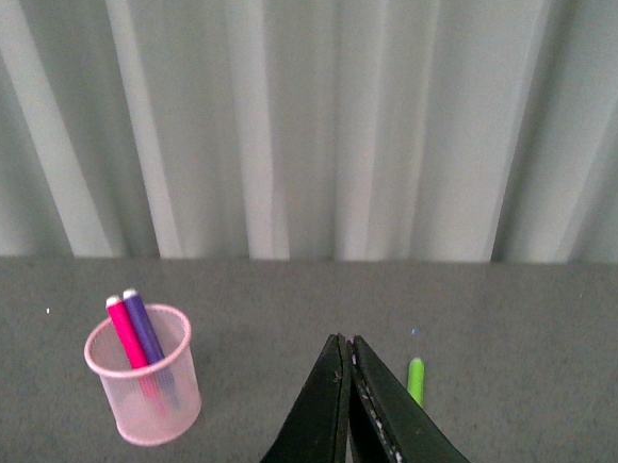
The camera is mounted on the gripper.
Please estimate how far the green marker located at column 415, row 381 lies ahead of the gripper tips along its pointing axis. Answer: 23.2 cm
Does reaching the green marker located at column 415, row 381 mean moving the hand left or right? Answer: right
